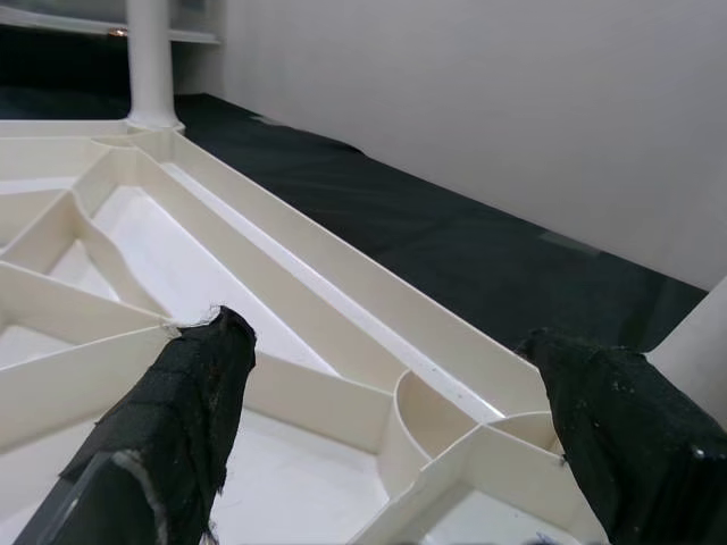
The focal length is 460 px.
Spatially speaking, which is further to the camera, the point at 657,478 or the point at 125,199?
the point at 125,199

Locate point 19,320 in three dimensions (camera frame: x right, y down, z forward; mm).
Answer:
(-168, 21, 222)

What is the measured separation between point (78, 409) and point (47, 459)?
0.02 m

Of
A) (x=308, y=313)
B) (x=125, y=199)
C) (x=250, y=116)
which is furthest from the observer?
(x=250, y=116)

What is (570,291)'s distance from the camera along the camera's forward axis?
1.376 feet

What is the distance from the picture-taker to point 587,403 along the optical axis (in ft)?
0.27

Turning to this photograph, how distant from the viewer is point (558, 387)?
9.1cm

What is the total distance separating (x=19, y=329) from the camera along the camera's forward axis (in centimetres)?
22.1

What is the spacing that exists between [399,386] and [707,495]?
0.533 ft

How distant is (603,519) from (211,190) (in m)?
0.39

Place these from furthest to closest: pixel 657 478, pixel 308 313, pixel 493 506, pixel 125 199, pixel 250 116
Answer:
pixel 250 116 > pixel 125 199 > pixel 308 313 > pixel 493 506 > pixel 657 478

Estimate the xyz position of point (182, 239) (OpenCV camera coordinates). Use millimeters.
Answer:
(-136, -28, 339)

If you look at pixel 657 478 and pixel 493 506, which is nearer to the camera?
pixel 657 478

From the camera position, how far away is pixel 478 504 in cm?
17.9

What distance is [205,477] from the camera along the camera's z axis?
7.4 cm

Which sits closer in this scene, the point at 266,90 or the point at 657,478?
the point at 657,478

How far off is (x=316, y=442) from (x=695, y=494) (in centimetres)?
15.9

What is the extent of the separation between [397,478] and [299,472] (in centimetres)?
3.9

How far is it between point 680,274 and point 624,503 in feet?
1.71

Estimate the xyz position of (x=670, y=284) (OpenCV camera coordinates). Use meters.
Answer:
(0.315, 0.007, 0.476)

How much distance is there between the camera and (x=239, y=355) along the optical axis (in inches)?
3.70

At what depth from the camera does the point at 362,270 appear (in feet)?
0.98

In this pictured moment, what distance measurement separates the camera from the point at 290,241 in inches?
13.44
